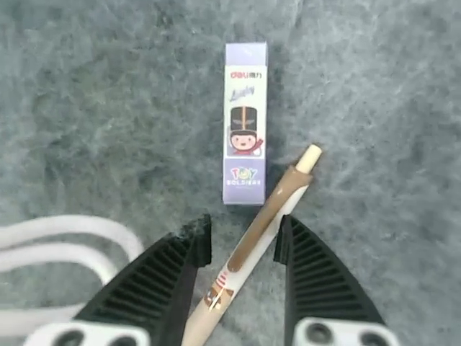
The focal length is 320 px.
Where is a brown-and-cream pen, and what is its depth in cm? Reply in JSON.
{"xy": [286, 188], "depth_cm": 13.2}
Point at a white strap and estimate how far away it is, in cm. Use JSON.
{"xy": [57, 226], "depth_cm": 15.3}
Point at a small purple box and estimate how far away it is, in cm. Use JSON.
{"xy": [245, 122], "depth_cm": 12.5}
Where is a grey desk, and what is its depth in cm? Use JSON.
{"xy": [86, 86], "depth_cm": 15.2}
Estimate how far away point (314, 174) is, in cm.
14.0
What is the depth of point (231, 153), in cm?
12.5
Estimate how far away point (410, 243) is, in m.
0.140
